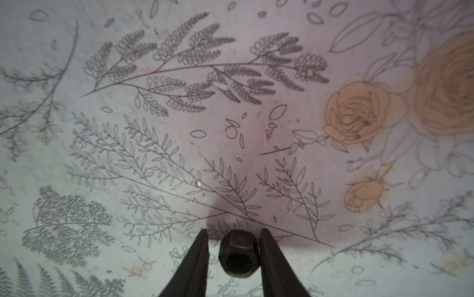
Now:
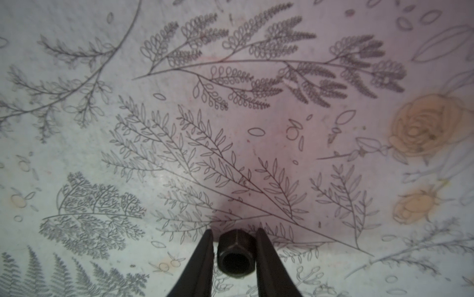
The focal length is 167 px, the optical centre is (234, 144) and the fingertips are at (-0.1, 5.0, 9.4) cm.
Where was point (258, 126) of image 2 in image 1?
[198, 128]
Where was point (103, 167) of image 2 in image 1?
[68, 179]
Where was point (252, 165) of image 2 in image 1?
[200, 166]
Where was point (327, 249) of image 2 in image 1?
[287, 243]
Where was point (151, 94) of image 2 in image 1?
[99, 108]
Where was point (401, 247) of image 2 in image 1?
[360, 237]
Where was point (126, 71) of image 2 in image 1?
[75, 90]
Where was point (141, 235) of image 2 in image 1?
[111, 241]
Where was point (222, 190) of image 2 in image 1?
[176, 192]
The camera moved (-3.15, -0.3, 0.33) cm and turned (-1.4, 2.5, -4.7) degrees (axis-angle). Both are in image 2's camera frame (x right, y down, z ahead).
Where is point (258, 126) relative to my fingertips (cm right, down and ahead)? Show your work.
Match in image 1: (198, 128)
Lens distortion: small
Corrected for the turn = (198, 128) rotated by (1.4, -2.5, 4.7) degrees = (192, 120)
Parallax in x = 192 − 258 = -66 px
Pixels from centre = 192 − 234 = -42 px
Depth = (focal length × move right − pixels from centre × move ahead) / parallax = (167 × (-3.15) − (-42) × 0.33) / (-66) = (-526.05 − (-13.86)) / (-66) = -512.19 / (-66) = 7.8 cm
Right of the camera = (x − centre x) × depth / focal length = (258 − 234) × 7.8 / 167 = 1.1 cm
Down from the camera = (y − centre y) × depth / focal length = (126 − 144) × 7.8 / 167 = -0.8 cm
Offset = (right, down, depth) − fingertips = (1.1, -0.8, 7.8) − (-0.1, 5.0, 9.4) = (1.2, -5.8, -1.6) cm
Would closing now pinch that exact spot? no
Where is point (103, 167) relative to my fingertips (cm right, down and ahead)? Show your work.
Match in image 1: (68, 179)
Lens distortion: small
Corrected for the turn = (68, 179) rotated by (1.4, -2.5, 4.7) degrees = (51, 162)
Parallax in x = 51 − 103 = -52 px
Pixels from centre = 51 − 234 = -183 px
Depth = (focal length × move right − pixels from centre × move ahead) / parallax = (167 × (-3.15) − (-183) × 0.33) / (-52) = (-526.05 − (-60.39)) / (-52) = -465.66 / (-52) = 9.0 cm
Right of the camera = (x − centre x) × depth / focal length = (103 − 234) × 9.0 / 167 = -7.1 cm
Down from the camera = (y − centre y) × depth / focal length = (167 − 144) × 9.0 / 167 = 1.2 cm
Offset = (right, down, depth) − fingertips = (-7.1, 1.2, 9.0) − (-0.1, 5.0, 9.4) = (-7.0, -3.8, -0.4) cm
Would closing now pinch that exact spot? no
